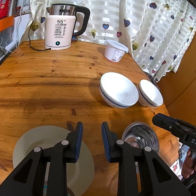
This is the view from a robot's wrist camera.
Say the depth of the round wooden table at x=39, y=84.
Depth: 23.1 centimeters.

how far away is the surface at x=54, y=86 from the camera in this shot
The surface at x=54, y=86 sits about 24.4 centimeters away.

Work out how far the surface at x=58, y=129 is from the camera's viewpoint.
The surface at x=58, y=129 sits about 14.9 centimeters away.

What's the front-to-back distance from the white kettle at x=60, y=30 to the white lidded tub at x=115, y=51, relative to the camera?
by 9.1 centimeters

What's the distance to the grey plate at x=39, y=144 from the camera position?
About 13.0 centimeters from the camera.

